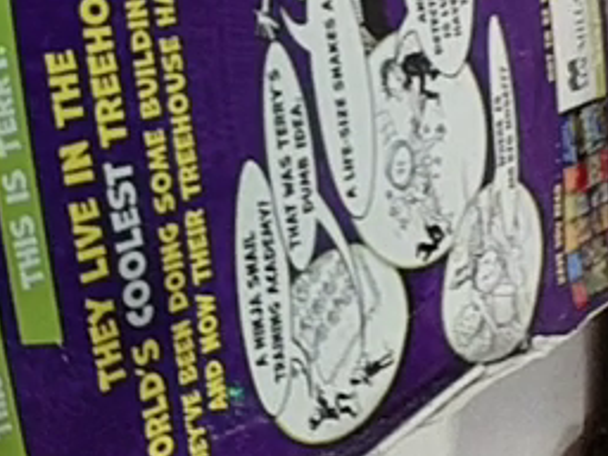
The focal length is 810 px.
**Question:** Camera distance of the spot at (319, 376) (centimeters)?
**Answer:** 14.7 centimeters.

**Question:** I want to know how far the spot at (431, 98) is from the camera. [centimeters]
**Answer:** 16.1 centimeters.

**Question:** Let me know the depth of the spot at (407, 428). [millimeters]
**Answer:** 168 millimeters.

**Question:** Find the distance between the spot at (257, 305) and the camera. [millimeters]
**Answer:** 134 millimeters.

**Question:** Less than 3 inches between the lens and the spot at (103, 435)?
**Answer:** Nope.

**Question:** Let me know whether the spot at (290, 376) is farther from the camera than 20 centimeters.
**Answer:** Nope.

